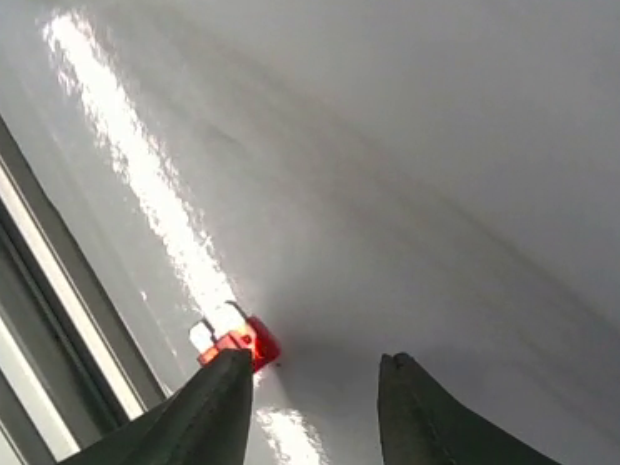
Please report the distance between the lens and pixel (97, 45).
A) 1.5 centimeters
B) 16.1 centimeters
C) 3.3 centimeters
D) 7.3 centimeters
B
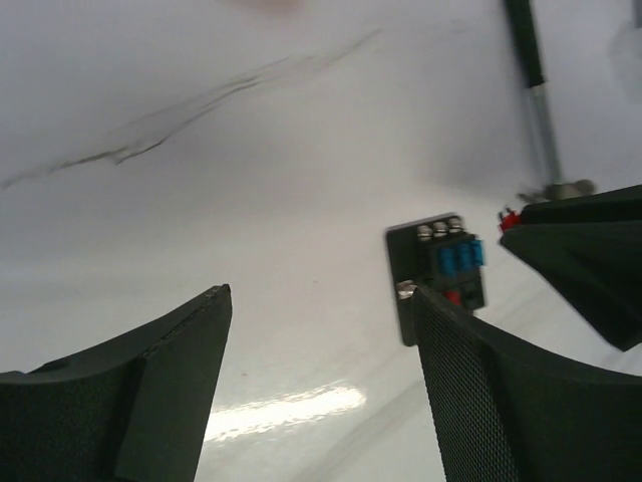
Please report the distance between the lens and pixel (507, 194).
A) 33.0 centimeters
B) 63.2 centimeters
A
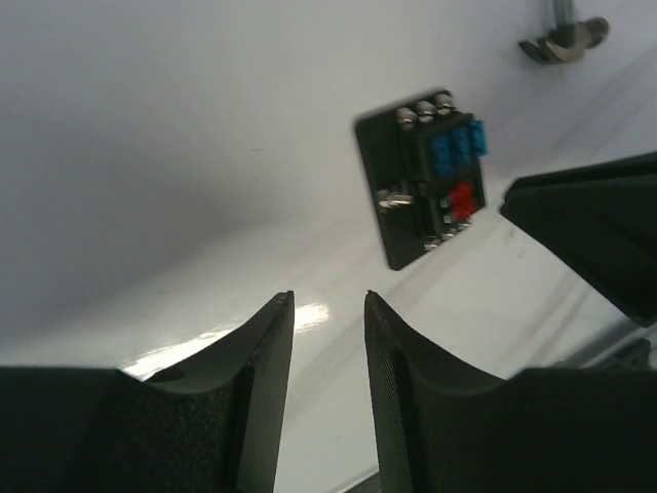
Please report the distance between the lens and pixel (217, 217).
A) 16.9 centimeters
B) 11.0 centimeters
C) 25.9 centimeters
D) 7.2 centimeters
A
